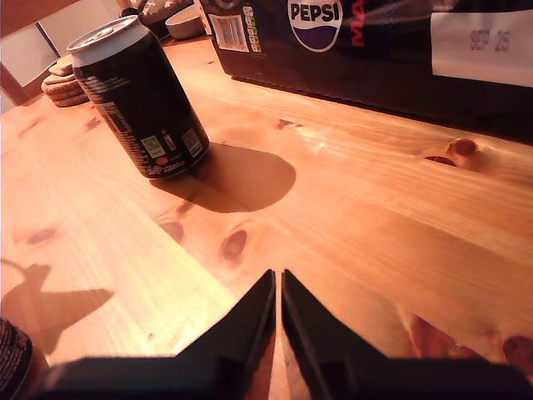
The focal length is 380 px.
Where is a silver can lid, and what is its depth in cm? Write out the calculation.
Pixel: (102, 33)
Edges: (68, 50), (138, 16)
Size in pixels = √((138 − 68)² + (50 − 16)²) = 78 px
Real size ≈ 5.2 cm
Distance from the camera = focal length × real size ÷ size in pixels = 380 × 5.2 ÷ 78 = 25.3 cm
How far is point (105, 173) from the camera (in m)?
0.36
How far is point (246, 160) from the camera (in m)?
0.30
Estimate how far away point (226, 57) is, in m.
0.42
